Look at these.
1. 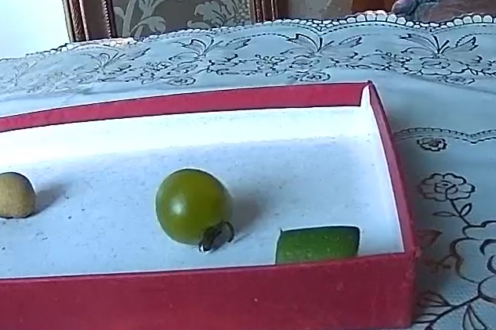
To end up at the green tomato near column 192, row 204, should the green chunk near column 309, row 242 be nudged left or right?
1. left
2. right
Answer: 1
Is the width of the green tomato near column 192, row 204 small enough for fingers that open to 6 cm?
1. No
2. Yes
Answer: 2
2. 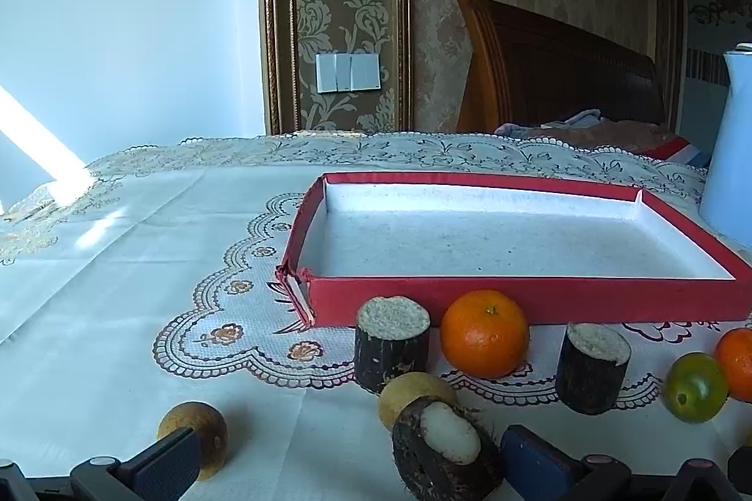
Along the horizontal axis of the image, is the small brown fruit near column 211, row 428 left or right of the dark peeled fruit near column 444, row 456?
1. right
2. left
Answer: 2
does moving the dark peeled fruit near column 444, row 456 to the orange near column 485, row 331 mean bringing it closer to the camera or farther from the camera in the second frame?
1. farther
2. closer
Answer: 1
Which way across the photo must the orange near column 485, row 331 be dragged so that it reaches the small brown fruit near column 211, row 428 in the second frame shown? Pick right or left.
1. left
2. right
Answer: 1
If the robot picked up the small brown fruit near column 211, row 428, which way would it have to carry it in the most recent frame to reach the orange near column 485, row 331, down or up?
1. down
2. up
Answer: 2
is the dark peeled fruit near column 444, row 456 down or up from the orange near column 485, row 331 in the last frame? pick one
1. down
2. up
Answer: 1
